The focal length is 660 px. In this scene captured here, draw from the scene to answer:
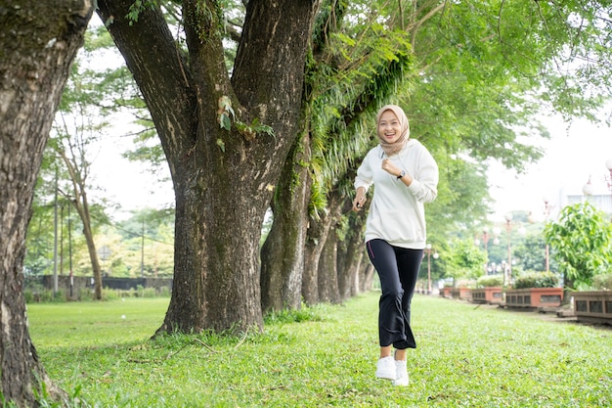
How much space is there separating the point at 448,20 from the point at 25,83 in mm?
7158

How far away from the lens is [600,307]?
39.7ft

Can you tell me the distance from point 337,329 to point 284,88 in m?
4.09

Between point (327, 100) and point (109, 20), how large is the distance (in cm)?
529

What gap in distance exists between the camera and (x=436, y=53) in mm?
12641

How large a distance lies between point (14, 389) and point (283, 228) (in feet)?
29.2

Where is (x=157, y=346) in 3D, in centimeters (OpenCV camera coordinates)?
(-159, 154, 711)

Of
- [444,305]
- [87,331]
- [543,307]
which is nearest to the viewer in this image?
[87,331]

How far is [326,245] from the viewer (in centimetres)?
2106

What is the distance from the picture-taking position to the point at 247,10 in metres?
7.82

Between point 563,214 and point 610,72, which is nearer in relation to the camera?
point 610,72

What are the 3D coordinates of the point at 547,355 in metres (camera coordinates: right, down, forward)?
(2.47, 1.55, 6.76)

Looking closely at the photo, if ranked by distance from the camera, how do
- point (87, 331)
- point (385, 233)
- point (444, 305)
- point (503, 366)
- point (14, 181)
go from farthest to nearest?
point (444, 305) → point (87, 331) → point (503, 366) → point (385, 233) → point (14, 181)

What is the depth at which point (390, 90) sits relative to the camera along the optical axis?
39.4 feet

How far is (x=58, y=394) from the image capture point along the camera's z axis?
3.42 m

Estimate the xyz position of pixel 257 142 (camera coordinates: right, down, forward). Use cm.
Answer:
(-57, -73, 784)

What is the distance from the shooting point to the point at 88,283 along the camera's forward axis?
1703 inches

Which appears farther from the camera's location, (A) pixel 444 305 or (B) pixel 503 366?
(A) pixel 444 305

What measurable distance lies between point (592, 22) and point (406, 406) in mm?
5646

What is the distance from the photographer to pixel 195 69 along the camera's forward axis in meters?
7.66

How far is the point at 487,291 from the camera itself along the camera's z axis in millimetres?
27016

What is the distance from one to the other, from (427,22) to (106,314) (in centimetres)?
1319

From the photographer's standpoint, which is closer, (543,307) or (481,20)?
(481,20)
